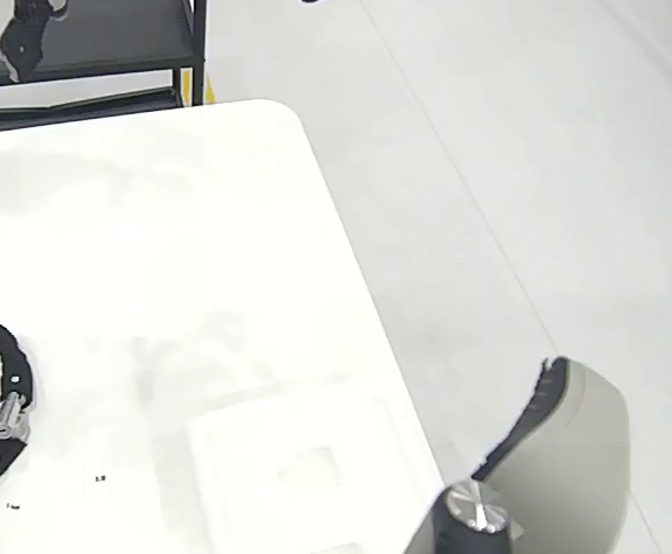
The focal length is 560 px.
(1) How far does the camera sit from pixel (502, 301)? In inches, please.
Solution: About 54.9 inches.
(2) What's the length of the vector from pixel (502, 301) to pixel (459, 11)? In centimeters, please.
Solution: About 109.5 centimeters.
